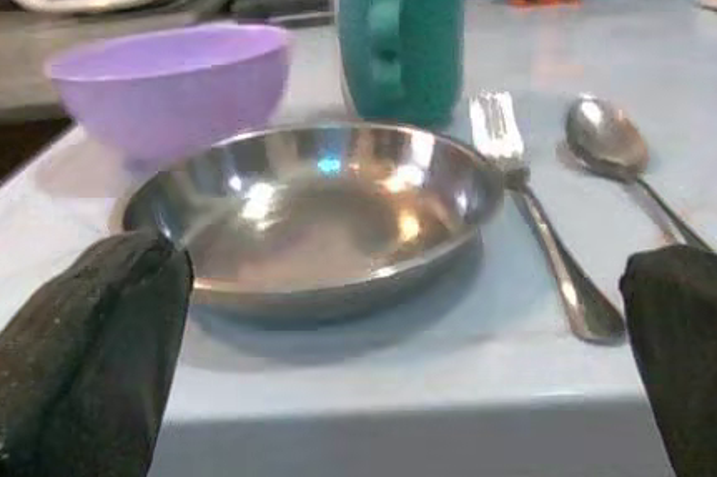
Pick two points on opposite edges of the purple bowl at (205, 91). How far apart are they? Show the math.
Real span ≈ 11.9 cm
Edges: (71, 114), (286, 78)
Span in the image = √((286 − 71)² + (114 − 78)²) = 218 px
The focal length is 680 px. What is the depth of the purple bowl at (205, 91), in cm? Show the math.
Distance from the camera = focal length × real span / span in the image = 680 × 11.9 / 218 = 37.1 cm
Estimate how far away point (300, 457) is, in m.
0.210
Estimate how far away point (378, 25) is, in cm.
35.3
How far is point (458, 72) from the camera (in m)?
0.410
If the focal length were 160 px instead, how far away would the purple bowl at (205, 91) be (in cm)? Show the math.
Distance from the camera = focal length × real span / span in the image = 160 × 11.9 / 218 = 8.7 cm
